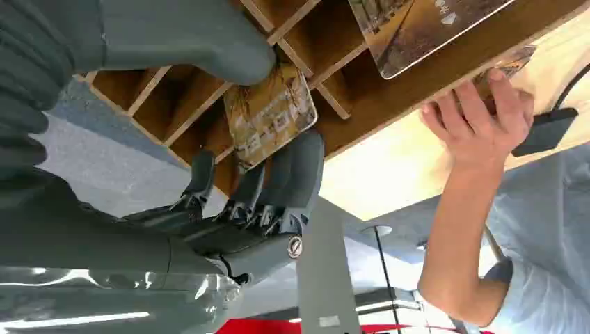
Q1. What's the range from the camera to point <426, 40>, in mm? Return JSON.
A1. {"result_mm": 103}

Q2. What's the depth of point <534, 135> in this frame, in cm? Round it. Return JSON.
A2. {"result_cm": 39}

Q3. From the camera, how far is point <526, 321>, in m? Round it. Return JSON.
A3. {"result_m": 0.37}

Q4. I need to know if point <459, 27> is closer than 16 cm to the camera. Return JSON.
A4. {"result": true}

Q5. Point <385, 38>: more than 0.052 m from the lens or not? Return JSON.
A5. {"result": true}

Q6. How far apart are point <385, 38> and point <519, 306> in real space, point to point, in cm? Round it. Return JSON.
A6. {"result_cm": 42}

